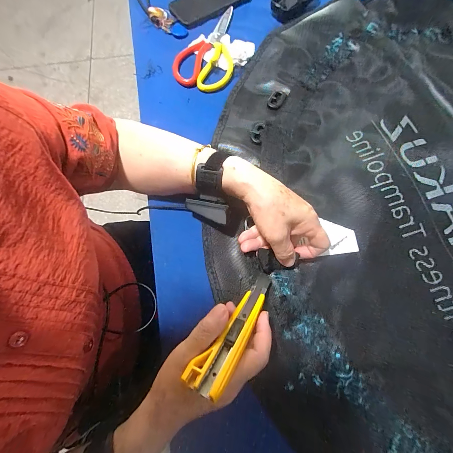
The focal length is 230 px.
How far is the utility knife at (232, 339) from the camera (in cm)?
26.9
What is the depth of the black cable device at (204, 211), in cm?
32.9
